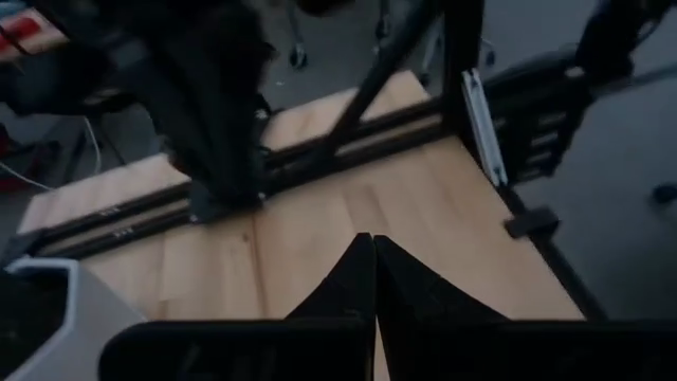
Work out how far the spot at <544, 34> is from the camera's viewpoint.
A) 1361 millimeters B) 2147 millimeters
B)
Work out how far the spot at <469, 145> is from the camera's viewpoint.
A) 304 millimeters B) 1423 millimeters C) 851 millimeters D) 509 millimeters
D)
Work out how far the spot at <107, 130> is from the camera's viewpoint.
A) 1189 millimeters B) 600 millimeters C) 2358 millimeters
C)
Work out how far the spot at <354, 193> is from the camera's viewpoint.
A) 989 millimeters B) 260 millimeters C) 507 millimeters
C)
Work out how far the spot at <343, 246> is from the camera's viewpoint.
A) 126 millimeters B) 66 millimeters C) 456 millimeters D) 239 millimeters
C)
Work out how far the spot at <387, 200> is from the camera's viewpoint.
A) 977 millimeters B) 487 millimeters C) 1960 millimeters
B)
